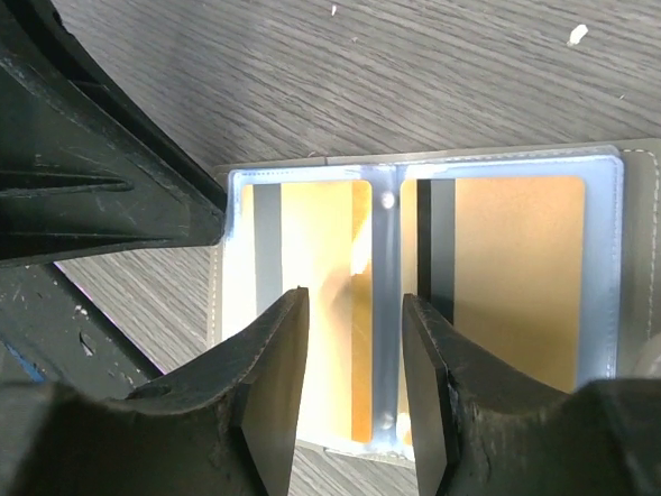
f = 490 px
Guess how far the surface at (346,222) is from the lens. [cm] I'd estimate 16 centimeters.
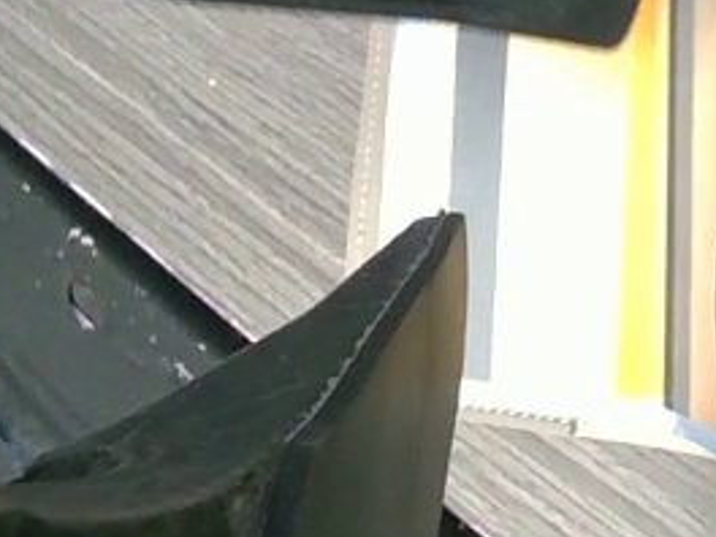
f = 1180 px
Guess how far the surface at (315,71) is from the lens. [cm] I'd estimate 29 centimeters.
